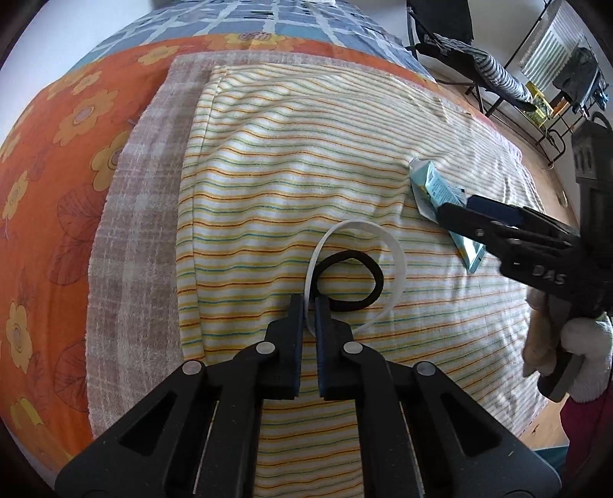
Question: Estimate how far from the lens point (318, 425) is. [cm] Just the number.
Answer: 10.2

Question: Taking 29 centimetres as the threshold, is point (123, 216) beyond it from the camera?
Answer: no

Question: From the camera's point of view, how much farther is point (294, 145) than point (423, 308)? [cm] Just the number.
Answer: 2.2

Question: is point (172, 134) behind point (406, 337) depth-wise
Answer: yes

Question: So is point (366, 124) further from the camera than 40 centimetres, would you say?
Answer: no

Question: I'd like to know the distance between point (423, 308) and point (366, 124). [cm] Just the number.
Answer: 16.6

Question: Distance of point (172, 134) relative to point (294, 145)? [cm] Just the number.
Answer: 10.0

